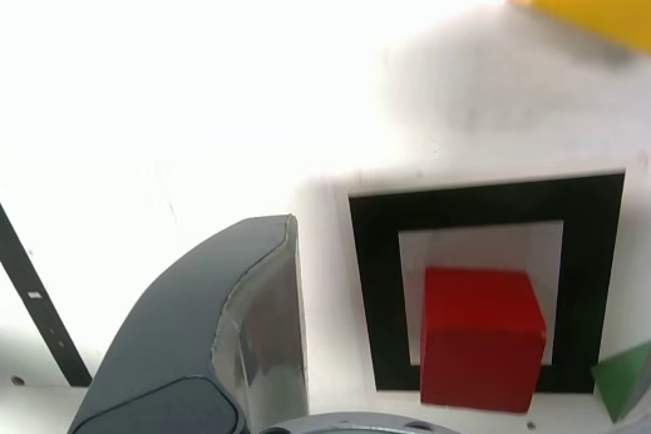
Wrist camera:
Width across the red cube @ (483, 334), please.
Something like 4.0 cm.
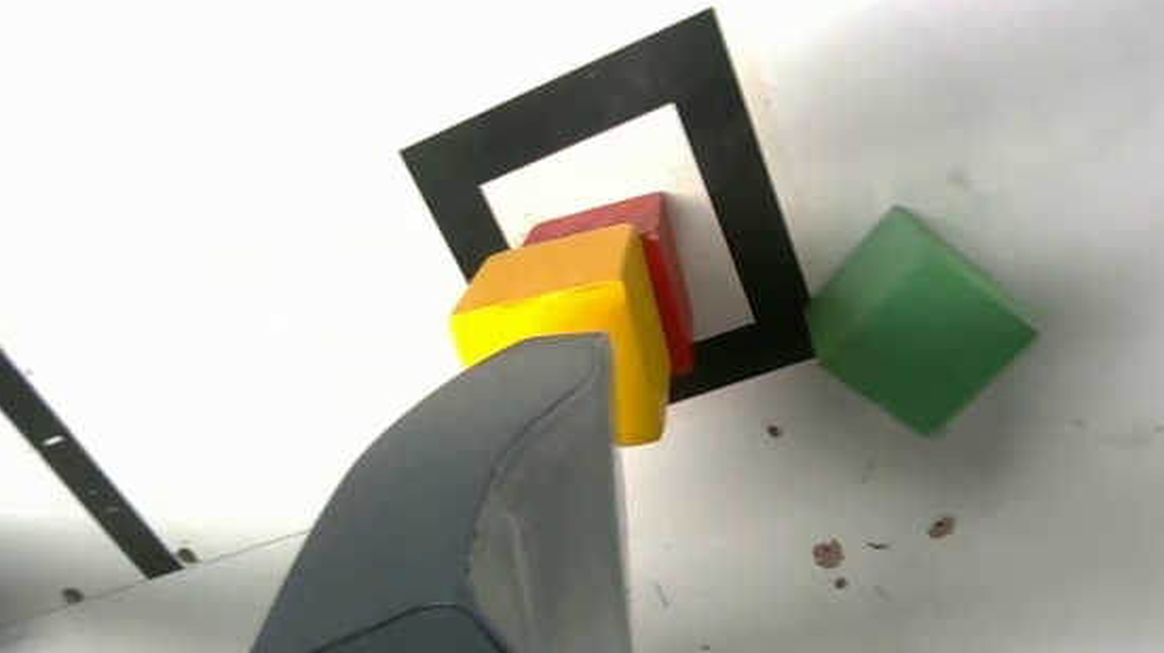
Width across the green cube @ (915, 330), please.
Something like 5.1 cm.
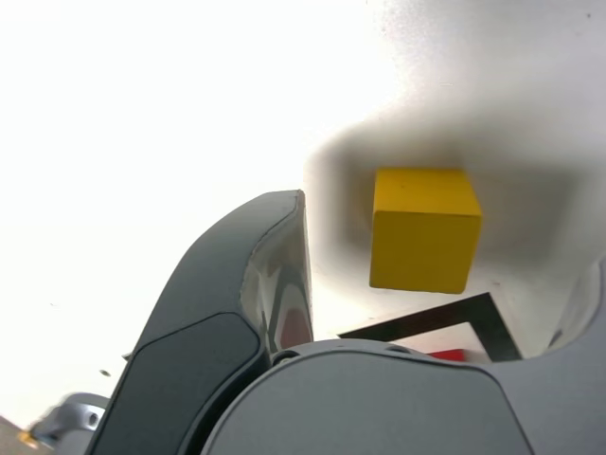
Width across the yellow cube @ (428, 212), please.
Something like 3.9 cm.
